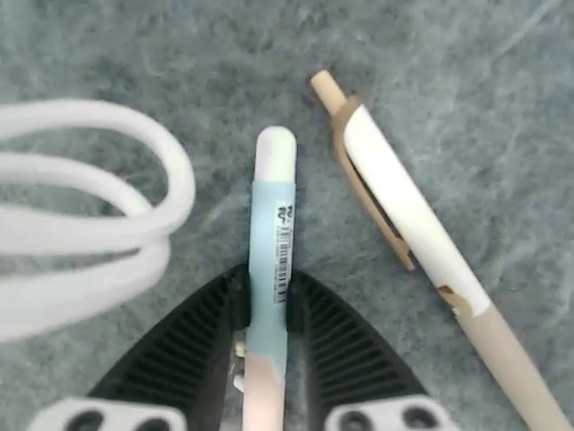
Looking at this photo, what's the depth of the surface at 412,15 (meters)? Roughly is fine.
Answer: Roughly 0.11 meters
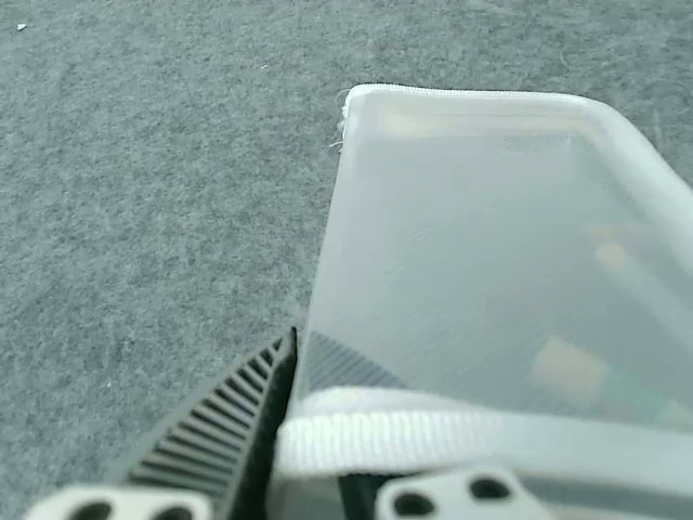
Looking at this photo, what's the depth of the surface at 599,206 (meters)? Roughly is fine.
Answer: Roughly 0.19 meters
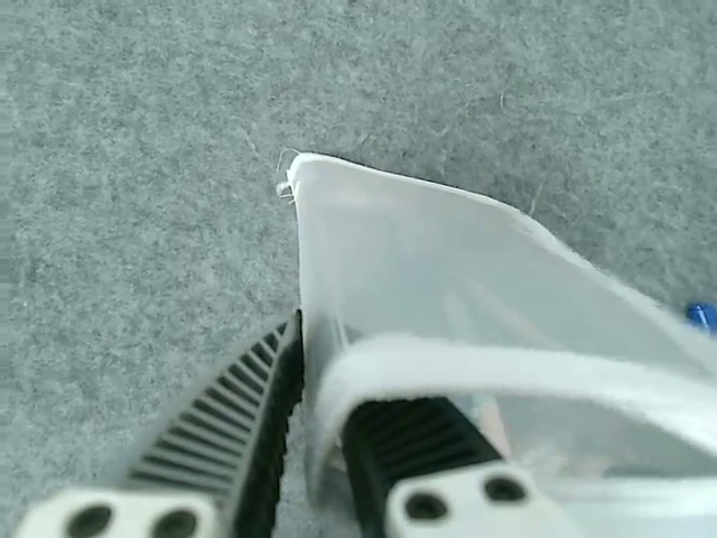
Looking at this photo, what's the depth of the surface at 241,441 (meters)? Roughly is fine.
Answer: Roughly 0.09 meters
